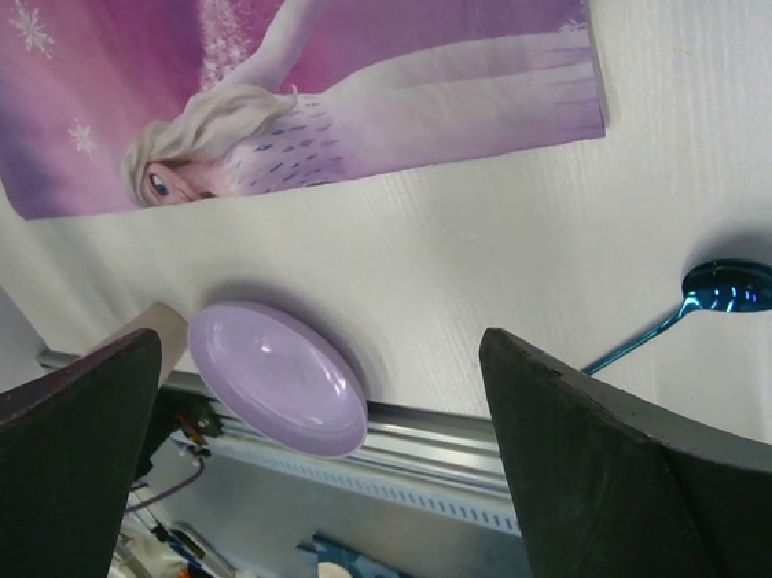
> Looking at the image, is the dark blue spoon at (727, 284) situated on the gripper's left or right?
For alignment with the dark blue spoon at (727, 284), the direction of travel is right.
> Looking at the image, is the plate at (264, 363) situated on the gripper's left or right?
For alignment with the plate at (264, 363), the direction of travel is left.
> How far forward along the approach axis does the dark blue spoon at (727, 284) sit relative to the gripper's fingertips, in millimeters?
The approach-axis offset between the TCP and the dark blue spoon at (727, 284) is 77 mm.
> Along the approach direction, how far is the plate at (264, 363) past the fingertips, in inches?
The fingertips would draw level with the plate at (264, 363) after a forward move of 7.4 in.
